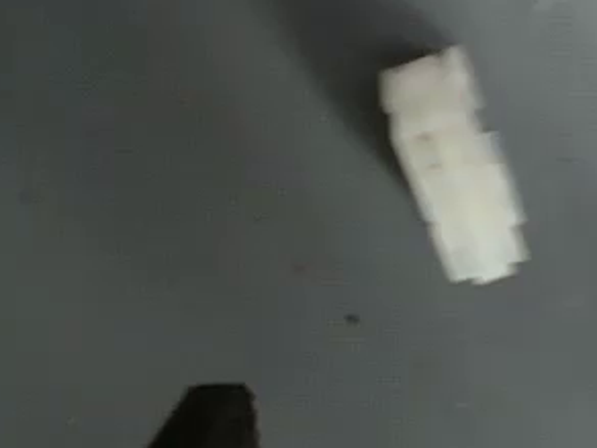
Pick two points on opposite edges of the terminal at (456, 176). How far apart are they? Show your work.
Real size ≈ 3.3 cm
Edges: (413, 57), (495, 282)
Size in the image = √((495 − 413)² + (282 − 57)²) = 239 px
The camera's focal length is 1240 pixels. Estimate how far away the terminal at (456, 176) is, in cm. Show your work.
Distance = focal length × real size ÷ size in the image = 1240 × 3.3 ÷ 239 = 17.1 cm
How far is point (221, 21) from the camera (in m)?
0.18
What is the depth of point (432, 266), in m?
0.19
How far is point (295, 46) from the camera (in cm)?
17.8
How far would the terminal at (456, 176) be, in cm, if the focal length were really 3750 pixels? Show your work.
Distance = focal length × real size ÷ size in the image = 3750 × 3.3 ÷ 239 = 51.8 cm
